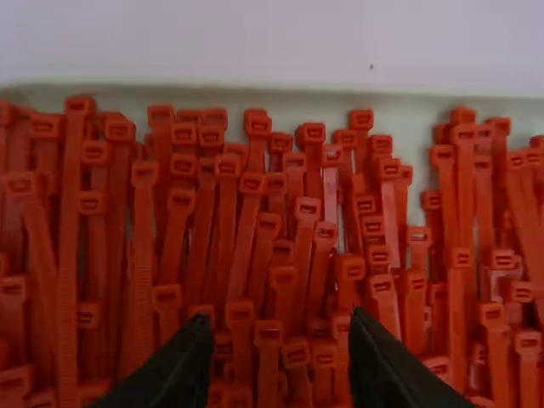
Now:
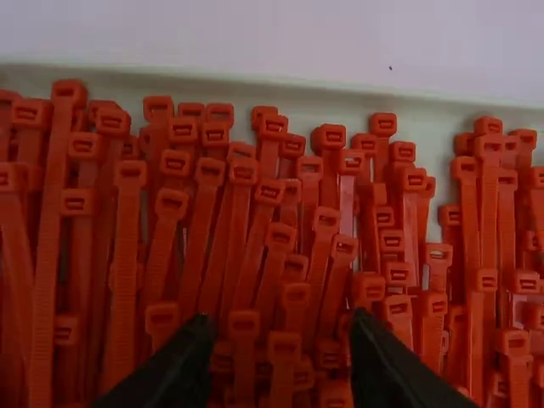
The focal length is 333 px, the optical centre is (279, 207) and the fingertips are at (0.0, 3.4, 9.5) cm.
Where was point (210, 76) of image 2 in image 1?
[205, 84]
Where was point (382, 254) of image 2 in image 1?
[365, 238]
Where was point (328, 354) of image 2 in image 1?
[318, 331]
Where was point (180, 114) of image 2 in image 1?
[179, 120]
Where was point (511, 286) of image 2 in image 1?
[488, 263]
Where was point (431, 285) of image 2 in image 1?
[413, 264]
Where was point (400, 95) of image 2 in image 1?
[377, 92]
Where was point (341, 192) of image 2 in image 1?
[324, 183]
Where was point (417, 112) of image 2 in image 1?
[394, 106]
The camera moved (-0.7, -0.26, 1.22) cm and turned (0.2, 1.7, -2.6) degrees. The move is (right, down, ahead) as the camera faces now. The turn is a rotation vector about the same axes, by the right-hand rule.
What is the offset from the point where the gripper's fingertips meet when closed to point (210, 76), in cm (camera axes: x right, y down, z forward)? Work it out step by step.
In image 1: (205, 84)
Lens distortion: small, but the parallax is too slight for a reliable depth
Depth ~ 11.1 cm
Right of the camera = (x - centre x) * depth / focal length = (210 - 279) * 11.1 / 333 = -2.3 cm
Down from the camera = (y - centre y) * depth / focal length = (76 - 207) * 11.1 / 333 = -4.4 cm
From the fingertips = (right, down, depth) - fingertips = (-2.3, -4.4, 11.1) - (0.0, 3.4, 9.5) = (-2.3, -7.8, 1.6) cm
Is that point where the fingertips would close? no
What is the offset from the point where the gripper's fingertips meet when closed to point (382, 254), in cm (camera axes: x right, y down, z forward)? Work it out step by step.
In image 1: (365, 238)
Lens distortion: small
Without the rotation = (365, 238) rotated by (-0.2, -1.7, 2.6) degrees = (353, 243)
Parallax in x = 353 - 382 = -29 px
Pixels from centre = 353 - 279 = 74 px
Depth = (focal length * move right - pixels from centre * move ahead) / parallax = (333 * (-0.7) - 74 * 1.22) / (-29) = (-233.1 - 90.28) / (-29) = -323.38 / (-29) = 11.2 cm
Right of the camera = (x - centre x) * depth / focal length = (382 - 279) * 11.2 / 333 = 3.5 cm
Down from the camera = (y - centre y) * depth / focal length = (254 - 207) * 11.2 / 333 = 1.6 cm
From the fingertips = (right, down, depth) - fingertips = (3.5, 1.6, 11.2) - (0.0, 3.4, 9.5) = (3.5, -1.8, 1.7) cm
Is that point where the fingertips would close? no
